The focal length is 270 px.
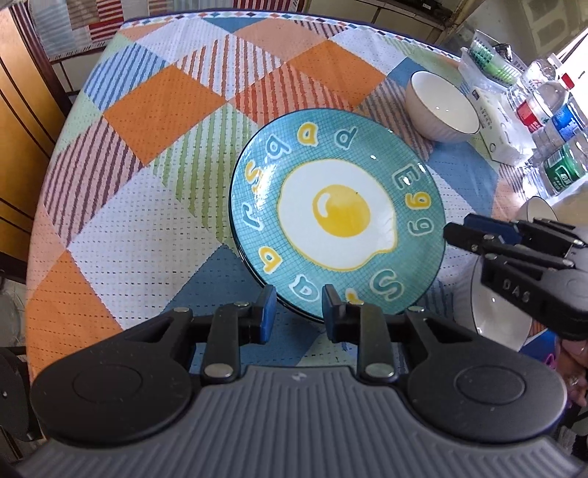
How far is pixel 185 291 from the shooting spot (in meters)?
0.220

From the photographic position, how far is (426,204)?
0.830 ft

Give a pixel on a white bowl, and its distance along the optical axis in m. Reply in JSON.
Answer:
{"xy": [443, 107], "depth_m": 0.341}

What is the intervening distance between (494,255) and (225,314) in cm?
16.1

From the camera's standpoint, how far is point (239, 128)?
29.2 cm

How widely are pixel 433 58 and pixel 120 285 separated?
2.232 feet

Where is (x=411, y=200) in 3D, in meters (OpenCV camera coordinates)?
(0.116, -0.026, 0.261)

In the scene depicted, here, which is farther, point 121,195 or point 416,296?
point 121,195

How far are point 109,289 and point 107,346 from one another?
0.187 meters

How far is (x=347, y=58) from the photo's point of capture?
0.386 meters

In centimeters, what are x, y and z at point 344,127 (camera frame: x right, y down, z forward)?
(4.8, -10.1, 26.4)

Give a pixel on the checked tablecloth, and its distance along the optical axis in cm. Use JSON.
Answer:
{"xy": [154, 110], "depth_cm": 28.1}

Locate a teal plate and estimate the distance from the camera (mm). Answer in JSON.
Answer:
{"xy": [338, 213], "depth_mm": 248}

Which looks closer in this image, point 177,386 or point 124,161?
point 177,386

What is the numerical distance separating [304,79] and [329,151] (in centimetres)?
15.4

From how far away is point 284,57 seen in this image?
0.358 m

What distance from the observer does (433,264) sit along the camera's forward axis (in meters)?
0.224

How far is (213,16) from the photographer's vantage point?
38.1 cm

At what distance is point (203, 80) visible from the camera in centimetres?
31.1
